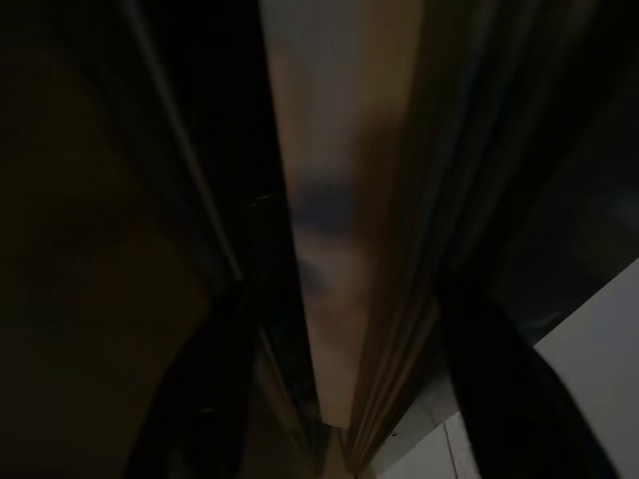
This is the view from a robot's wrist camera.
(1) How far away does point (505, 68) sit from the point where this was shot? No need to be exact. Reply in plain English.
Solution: In this image, the depth of point (505, 68) is roughly 8 cm.
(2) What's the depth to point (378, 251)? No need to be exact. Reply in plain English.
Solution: From the lens, point (378, 251) is about 11 cm away.
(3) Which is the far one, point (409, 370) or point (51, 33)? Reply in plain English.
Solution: Of point (409, 370) and point (51, 33), the one sitting further away is point (409, 370).
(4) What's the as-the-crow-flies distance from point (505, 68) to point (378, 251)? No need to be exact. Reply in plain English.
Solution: In the real scene, point (505, 68) and point (378, 251) are separated by 5 cm, point to point.
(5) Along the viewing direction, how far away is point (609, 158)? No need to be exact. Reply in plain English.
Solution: Point (609, 158) lies at roughly 9 cm from the camera.
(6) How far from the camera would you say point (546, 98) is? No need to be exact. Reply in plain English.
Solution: The distance from the camera to point (546, 98) comes out to 9 cm.
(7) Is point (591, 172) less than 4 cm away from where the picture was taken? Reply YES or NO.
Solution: NO
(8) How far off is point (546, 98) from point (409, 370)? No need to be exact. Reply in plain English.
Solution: The vector from point (409, 370) to point (546, 98) has a length of 9 cm.
